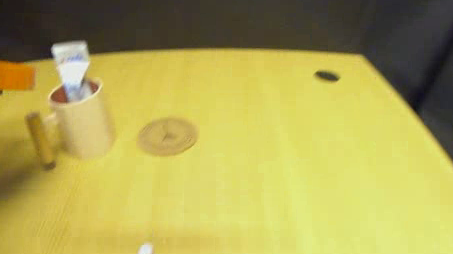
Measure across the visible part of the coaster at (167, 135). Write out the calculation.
Actual size ≈ 9.1 cm
Edges: (138, 136), (198, 136)
Apparent size = 198 - 138 = 60 px
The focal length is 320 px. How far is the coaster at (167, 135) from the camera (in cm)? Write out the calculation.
Distance = focal length * actual size / apparent size = 320 * 9.1 / 60 = 48.5 cm
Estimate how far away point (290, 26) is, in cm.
63.5
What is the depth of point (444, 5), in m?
0.553
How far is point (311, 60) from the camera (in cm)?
66.3
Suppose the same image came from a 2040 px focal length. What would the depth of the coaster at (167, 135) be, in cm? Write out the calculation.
Distance = focal length * actual size / apparent size = 2040 * 9.1 / 60 = 309.4 cm
